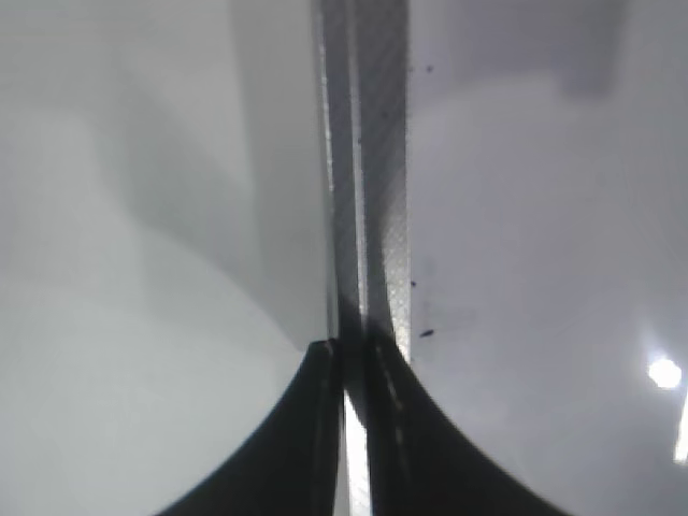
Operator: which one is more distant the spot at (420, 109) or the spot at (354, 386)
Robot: spot at (354, 386)
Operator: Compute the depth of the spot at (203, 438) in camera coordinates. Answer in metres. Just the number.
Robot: 0.137
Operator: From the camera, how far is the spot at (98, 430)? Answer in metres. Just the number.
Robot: 0.133
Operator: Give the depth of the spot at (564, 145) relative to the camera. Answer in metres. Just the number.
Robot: 0.116
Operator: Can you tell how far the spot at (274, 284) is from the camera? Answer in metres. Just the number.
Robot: 0.123
